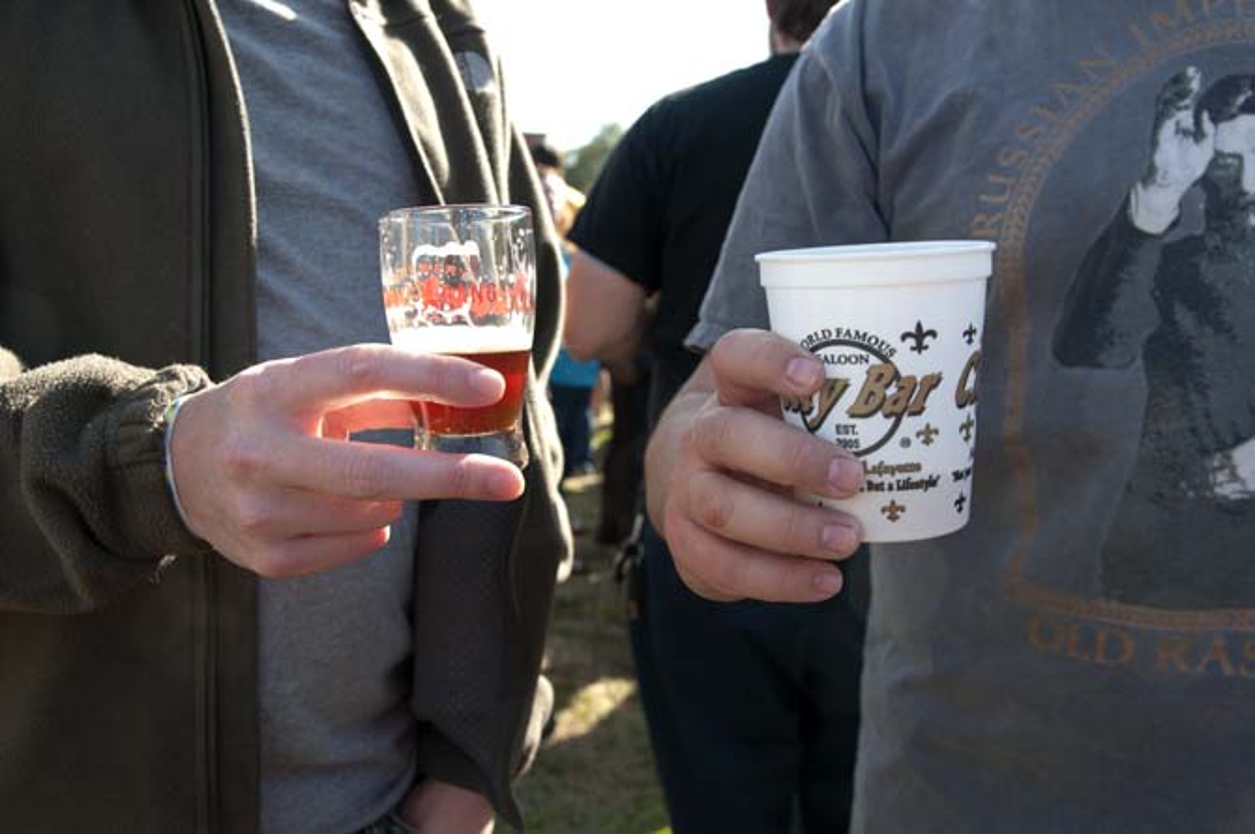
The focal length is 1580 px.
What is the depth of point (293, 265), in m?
0.779
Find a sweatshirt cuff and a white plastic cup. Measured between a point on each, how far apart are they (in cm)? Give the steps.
Sweatshirt cuff: at (152, 465), depth ≈ 60.6 cm
White plastic cup: at (892, 372), depth ≈ 62.3 cm
Offset across the image ≈ 28.9 cm
Depth offset = 62.3 − 60.6 = 1.7 cm
Total distance = √(offset across the image² + depth offset²) = √(28.9² + 1.7²) = 28.9 cm
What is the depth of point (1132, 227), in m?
0.674
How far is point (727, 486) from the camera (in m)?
0.653
